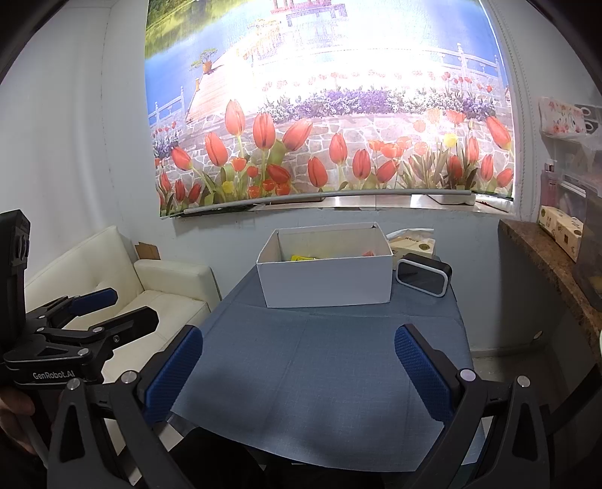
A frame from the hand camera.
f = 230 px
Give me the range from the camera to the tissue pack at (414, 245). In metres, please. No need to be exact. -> 0.54 m, roughly.
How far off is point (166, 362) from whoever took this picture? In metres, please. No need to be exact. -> The depth is 0.07 m.
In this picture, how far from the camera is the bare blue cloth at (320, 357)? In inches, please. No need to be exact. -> It's roughly 15 in from the lens.
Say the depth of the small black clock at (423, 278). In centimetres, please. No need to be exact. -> Roughly 48 cm.
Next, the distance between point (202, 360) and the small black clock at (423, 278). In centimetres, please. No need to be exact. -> About 51 cm apart.
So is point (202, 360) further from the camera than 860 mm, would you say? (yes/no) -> no
